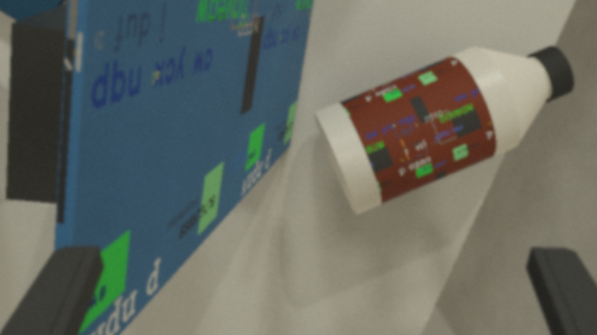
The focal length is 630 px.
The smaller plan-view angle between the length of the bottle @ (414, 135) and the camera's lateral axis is 21°.
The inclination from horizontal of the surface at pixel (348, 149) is 29°.
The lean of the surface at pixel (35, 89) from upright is 90°.
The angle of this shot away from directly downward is 20°.
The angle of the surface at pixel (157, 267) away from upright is 20°.
